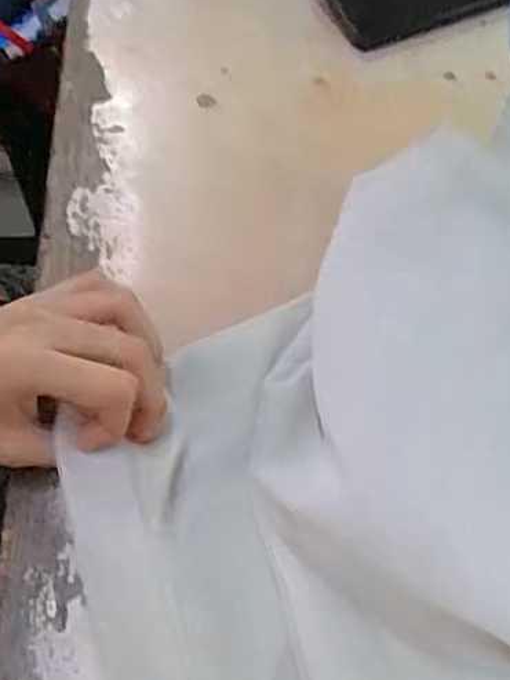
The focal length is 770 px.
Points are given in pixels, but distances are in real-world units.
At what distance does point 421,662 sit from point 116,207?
0.929 feet

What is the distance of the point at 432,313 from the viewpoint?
36.3cm

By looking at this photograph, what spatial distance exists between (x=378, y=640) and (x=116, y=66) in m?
0.376

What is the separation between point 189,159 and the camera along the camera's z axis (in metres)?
0.458

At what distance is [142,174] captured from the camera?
17.76 inches

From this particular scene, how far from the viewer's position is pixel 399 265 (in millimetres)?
379

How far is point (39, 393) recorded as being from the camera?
12.23 inches

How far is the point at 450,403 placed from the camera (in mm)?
345

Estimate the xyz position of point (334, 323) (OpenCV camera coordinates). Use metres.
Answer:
(0.039, -0.007, 0.371)

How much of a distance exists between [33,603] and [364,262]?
0.719ft

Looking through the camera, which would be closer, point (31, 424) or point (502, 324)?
point (31, 424)

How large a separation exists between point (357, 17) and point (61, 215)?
0.250 metres

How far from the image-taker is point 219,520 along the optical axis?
33.2 centimetres

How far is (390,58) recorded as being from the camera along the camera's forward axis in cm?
52.1

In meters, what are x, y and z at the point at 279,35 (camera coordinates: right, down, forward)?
(0.017, -0.197, 0.512)

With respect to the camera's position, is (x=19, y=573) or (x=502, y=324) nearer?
(x=19, y=573)

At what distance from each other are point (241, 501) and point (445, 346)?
0.389 ft

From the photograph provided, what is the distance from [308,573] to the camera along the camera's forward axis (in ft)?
1.051

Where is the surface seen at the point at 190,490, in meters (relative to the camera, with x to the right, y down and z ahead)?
(-0.028, 0.067, 0.338)

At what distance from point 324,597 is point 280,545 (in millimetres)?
29
